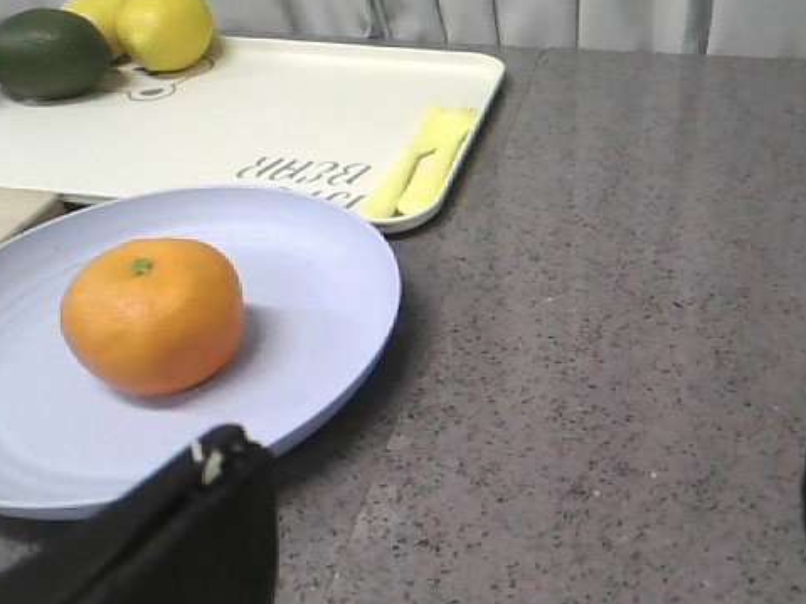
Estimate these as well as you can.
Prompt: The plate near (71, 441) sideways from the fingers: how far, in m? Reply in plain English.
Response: To line the gripper up with the plate near (71, 441), it needs to move 0.195 m left.

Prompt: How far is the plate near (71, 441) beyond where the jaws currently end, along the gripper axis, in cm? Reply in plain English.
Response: Along the tool axis, the plate near (71, 441) sits beyond the tool tip by 20.7 cm.

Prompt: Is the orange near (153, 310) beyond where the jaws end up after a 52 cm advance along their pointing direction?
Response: No.

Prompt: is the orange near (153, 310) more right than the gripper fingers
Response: No.

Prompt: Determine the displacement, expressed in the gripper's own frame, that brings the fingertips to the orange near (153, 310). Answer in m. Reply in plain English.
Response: Using the gripper's own axes, the move from the fingertips to the orange near (153, 310) is 0.156 m left, 0.075 m down and 0.218 m forward.

